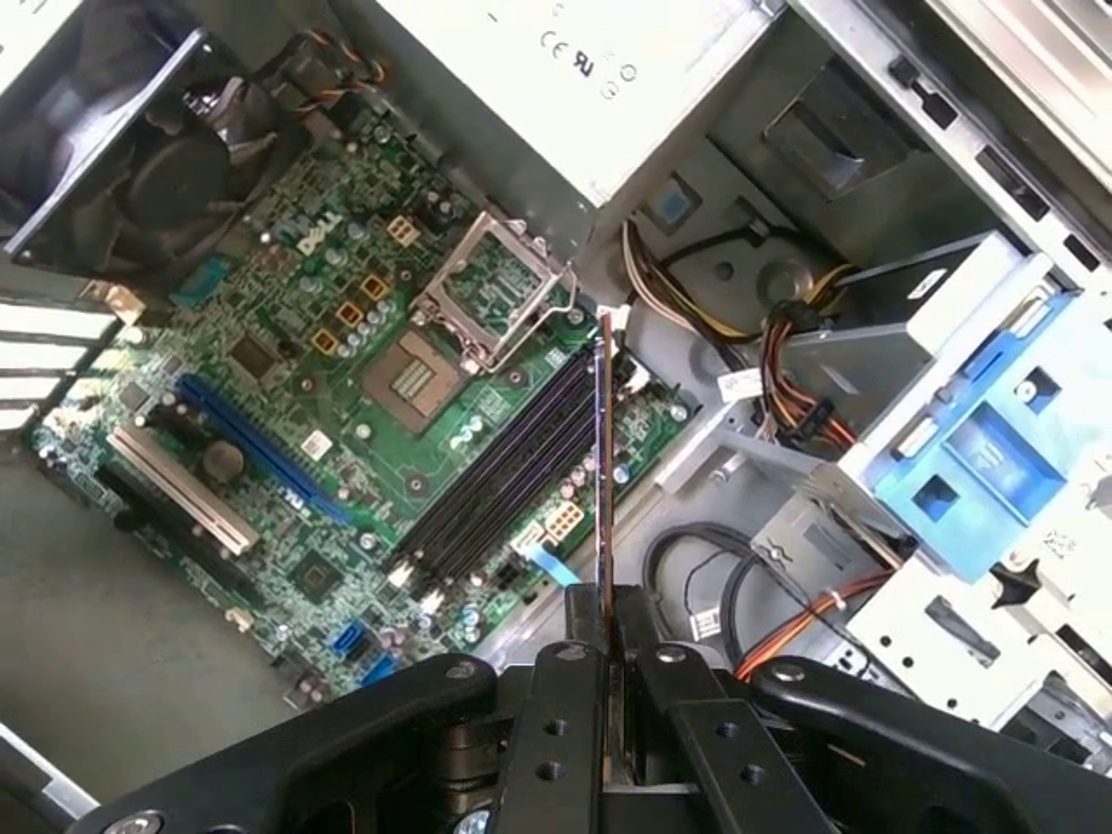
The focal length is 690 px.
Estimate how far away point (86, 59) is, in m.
0.196
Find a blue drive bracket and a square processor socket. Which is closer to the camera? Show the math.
Blue drive bracket: at (1020, 416), depth ~ 20.0 cm
Square processor socket: at (410, 381), depth ~ 34.7 cm
Compare the depths: 20.0 < 34.7
Closer: blue drive bracket
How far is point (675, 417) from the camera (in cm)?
35.1
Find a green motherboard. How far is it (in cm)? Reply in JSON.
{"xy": [299, 343], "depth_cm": 34.5}
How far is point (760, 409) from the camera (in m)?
0.347
